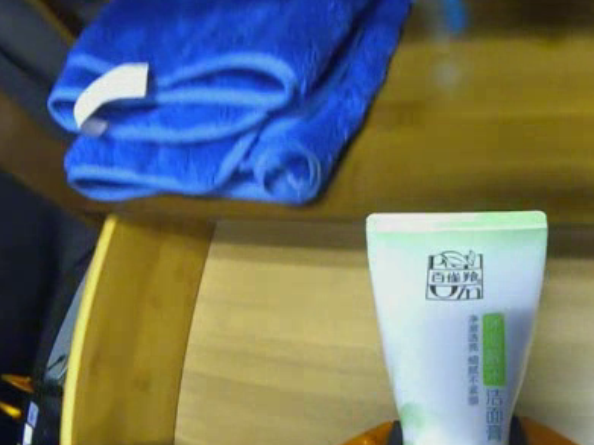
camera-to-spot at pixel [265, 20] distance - 22.3 centimetres
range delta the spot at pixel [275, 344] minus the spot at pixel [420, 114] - 11.4 centimetres
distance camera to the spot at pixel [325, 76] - 22.9 centimetres
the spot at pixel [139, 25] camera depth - 26.2 centimetres
